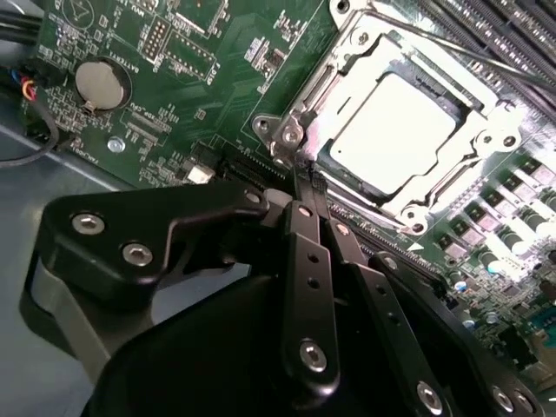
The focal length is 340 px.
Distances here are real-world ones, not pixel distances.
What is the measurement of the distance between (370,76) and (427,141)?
38mm

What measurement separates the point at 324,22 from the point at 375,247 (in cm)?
10.9

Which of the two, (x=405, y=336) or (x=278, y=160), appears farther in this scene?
(x=278, y=160)

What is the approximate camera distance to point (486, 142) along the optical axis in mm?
147

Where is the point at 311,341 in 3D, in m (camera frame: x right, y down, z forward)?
(0.007, 0.026, 0.066)

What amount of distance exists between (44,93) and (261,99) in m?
0.10

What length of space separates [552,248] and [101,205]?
212 millimetres

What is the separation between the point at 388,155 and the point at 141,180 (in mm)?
118

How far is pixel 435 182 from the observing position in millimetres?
157

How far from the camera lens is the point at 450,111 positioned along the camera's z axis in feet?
0.47

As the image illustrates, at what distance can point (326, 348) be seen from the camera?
66 mm

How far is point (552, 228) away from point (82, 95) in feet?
0.73

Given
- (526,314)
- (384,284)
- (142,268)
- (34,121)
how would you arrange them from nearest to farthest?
(142,268) < (384,284) < (34,121) < (526,314)

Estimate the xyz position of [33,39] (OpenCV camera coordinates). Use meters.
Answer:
(-0.107, -0.073, 0.149)

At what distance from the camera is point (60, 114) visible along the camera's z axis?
155mm

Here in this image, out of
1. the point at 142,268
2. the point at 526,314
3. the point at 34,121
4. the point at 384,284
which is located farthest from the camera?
the point at 526,314

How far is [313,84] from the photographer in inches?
5.47

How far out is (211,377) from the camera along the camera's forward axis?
60 mm

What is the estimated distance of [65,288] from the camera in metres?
0.07

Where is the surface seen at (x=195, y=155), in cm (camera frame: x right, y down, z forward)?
(-3.8, -2.4, 15.9)

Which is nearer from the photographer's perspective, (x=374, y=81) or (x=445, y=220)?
(x=374, y=81)

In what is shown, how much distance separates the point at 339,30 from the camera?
0.13 metres
